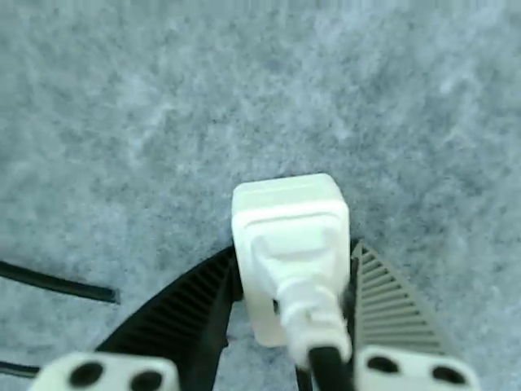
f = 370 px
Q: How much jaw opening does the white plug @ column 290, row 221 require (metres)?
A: 0.030
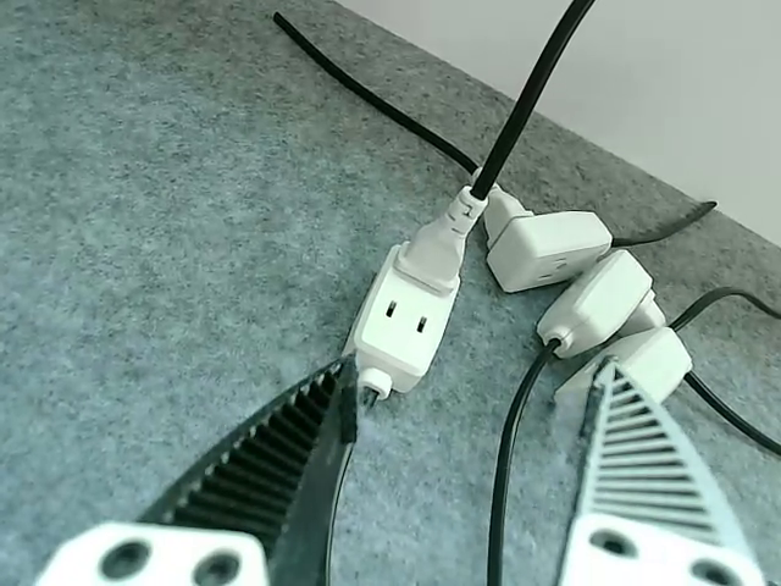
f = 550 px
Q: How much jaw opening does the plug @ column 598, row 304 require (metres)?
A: 0.025
